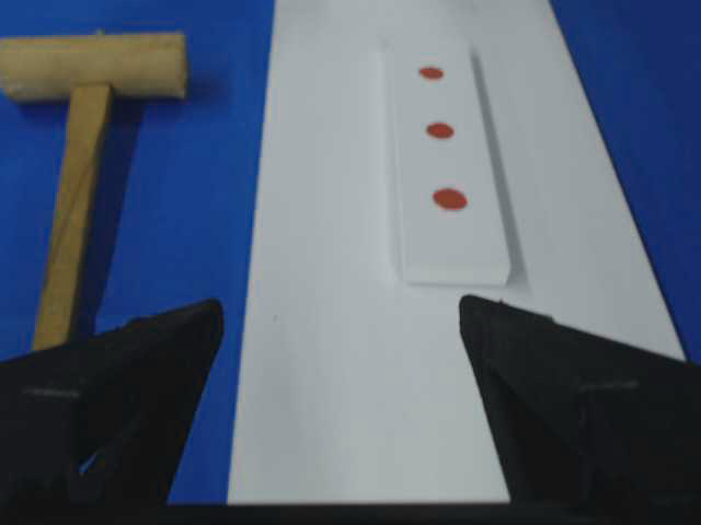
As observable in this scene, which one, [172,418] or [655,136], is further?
[655,136]

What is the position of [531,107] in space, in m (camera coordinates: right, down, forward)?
(0.122, -0.109, 0.469)

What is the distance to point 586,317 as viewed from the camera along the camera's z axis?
369mm

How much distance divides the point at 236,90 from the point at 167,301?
172 mm

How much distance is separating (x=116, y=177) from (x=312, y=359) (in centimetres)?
17.3

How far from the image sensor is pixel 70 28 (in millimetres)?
512

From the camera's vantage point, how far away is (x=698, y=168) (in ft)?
1.445

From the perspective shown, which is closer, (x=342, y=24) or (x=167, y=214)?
(x=167, y=214)

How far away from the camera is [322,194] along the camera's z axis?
41.4 cm

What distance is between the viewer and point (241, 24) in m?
0.519

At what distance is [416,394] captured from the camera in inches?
13.26

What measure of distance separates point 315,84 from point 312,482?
0.892ft

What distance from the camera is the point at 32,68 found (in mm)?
452

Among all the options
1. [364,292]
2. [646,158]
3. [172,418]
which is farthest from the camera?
[646,158]

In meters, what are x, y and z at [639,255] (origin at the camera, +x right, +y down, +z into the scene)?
(0.163, -0.010, 0.397)

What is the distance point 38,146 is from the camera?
443mm

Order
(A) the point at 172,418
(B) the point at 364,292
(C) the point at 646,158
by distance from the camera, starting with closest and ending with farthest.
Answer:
(A) the point at 172,418, (B) the point at 364,292, (C) the point at 646,158

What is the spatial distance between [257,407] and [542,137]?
25.4cm

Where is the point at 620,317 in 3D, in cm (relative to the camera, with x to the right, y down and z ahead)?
(14.3, 2.3, 37.0)

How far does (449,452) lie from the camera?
319mm

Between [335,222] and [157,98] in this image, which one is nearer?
[335,222]

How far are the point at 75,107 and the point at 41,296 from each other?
143mm

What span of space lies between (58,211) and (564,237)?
28.3 cm
